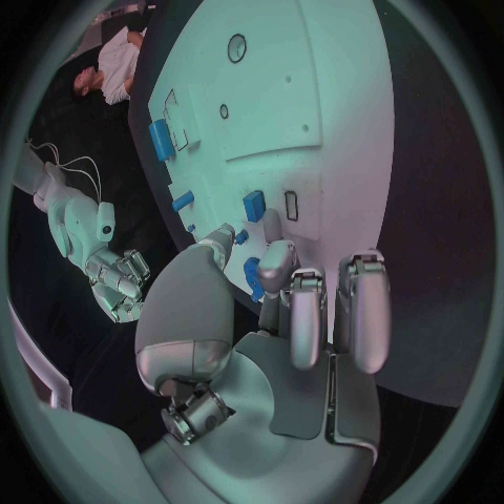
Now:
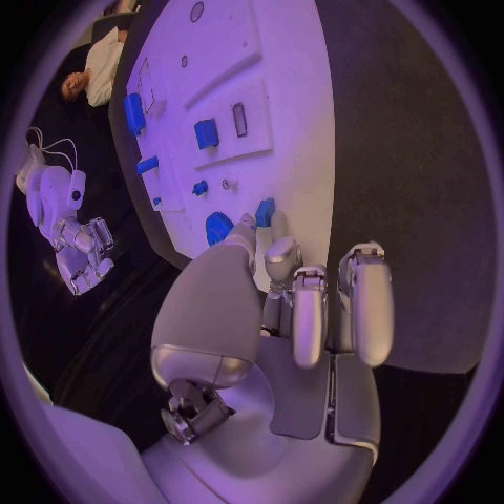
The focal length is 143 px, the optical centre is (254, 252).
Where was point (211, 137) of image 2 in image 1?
[260, 211]
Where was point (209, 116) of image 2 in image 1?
[257, 187]
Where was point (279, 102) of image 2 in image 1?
[334, 203]
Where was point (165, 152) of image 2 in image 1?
[200, 188]
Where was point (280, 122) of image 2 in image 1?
[331, 220]
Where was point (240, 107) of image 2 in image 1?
[294, 196]
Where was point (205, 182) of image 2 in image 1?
[246, 232]
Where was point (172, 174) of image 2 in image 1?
[209, 212]
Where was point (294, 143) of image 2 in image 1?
[340, 241]
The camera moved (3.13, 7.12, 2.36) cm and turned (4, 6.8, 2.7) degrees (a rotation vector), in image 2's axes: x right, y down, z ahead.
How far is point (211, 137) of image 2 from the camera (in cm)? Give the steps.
Match in image 1: (260, 211)
Lens distortion: too large to triangulate
Depth ≈ 12.3 cm
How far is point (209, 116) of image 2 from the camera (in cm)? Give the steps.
Match in image 1: (257, 187)
Lens distortion: too large to triangulate
Depth ≈ 12.1 cm
